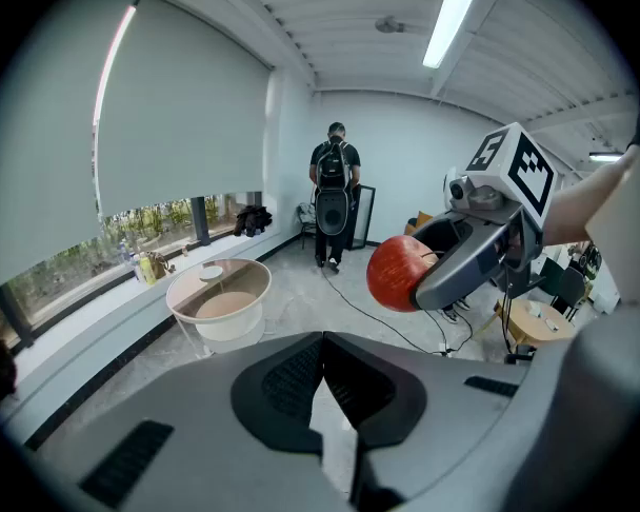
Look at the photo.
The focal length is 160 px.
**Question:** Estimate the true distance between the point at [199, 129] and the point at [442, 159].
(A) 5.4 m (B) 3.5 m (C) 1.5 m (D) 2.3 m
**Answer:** B

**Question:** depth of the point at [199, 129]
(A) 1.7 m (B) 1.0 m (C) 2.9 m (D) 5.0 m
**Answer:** B

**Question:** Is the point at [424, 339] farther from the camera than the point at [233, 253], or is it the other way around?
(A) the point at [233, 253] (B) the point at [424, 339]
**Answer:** A

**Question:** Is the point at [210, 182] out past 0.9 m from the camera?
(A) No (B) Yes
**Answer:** B

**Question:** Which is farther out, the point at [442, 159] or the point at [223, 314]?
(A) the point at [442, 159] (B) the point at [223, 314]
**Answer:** A

